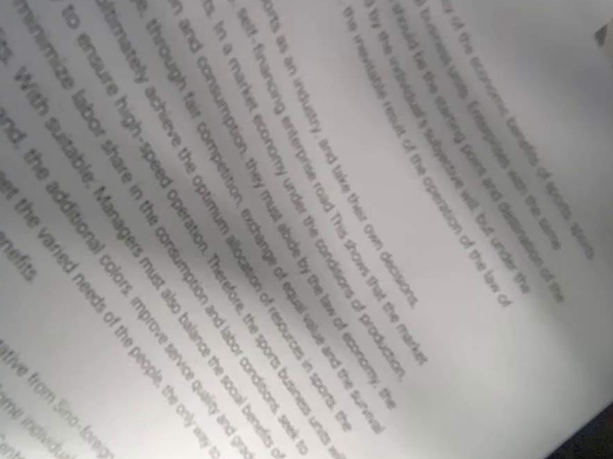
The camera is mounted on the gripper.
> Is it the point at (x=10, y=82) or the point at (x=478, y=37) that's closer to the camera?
the point at (x=10, y=82)
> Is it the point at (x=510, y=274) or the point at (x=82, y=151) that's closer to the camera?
the point at (x=82, y=151)
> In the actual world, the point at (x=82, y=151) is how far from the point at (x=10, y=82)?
~16mm
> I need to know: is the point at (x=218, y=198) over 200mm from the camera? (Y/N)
N
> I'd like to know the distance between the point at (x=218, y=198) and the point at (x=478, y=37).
~87mm
